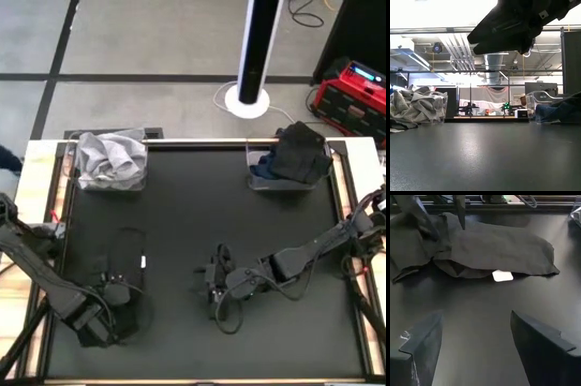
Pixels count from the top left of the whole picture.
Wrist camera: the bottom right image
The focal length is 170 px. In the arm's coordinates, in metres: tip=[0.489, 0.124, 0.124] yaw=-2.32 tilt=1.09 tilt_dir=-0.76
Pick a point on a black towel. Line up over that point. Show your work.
Black towel: pixel (470, 248)
Going straight down, the gripper lands at: (471, 375)
Gap right in the image: about 0.000 m
Gap up in the image: about 0.183 m
Image right, in the arm's axes = (cos(yaw), sin(yaw)) = (cos(-2.32), sin(-2.32)) = (-0.681, -0.732)
Image up, in the arm's axes = (-sin(yaw), cos(yaw)) = (0.732, -0.681)
Move = gap right * image right + gap up * image up = 0.000 * (-0.681, -0.732) + 0.183 * (0.732, -0.681) = (0.134, -0.125) m
New position = tip + move = (0.489, 0.124) + (0.134, -0.125) = (0.623, -0.001) m
Distance to move = sqrt(0.134^2 + (-0.125)^2) = 0.183 m
Already lined up (within 0.02 m)? 0.183 >= 0.02, so no
